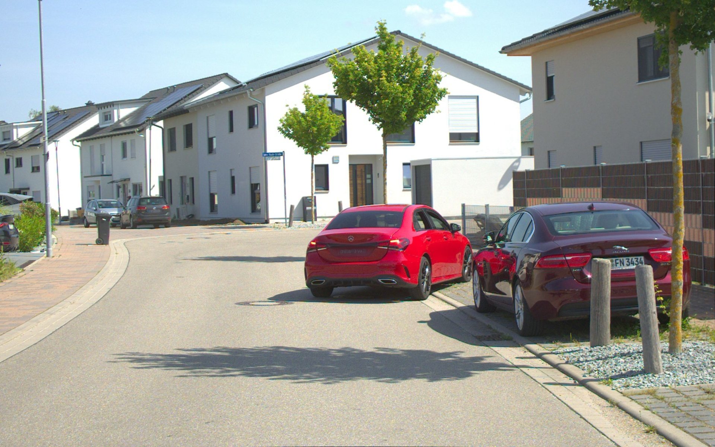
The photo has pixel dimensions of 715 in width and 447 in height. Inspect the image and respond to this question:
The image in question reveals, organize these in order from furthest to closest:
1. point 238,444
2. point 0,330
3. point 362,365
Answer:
point 0,330
point 362,365
point 238,444

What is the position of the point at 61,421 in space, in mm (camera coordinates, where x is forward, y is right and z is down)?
(8866, -2038, 1400)

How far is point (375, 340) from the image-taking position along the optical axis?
45.6 ft

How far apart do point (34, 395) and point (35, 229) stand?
23782mm

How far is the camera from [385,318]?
647 inches

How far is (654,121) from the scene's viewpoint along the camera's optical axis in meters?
33.3

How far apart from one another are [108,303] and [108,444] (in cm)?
1066

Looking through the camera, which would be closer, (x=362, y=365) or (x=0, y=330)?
(x=362, y=365)

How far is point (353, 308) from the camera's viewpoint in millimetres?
17765

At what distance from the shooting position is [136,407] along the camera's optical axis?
943 centimetres

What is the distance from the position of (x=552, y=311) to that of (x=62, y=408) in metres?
5.73

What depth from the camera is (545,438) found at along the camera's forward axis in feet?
27.0

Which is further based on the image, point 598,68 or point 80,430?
point 598,68

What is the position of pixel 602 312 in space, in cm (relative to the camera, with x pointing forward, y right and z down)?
(1214, 236, 88)

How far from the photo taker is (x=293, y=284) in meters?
22.1

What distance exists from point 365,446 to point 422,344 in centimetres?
569

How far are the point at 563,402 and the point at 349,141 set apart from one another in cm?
4848

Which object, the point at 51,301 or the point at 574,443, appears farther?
the point at 51,301

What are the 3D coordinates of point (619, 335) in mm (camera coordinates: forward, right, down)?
(12177, 2519, 1100)

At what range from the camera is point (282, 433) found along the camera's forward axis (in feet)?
27.5

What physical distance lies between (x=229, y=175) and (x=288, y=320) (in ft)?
158

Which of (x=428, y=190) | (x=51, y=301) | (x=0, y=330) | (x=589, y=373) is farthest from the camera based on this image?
(x=428, y=190)

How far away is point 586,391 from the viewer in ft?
33.4
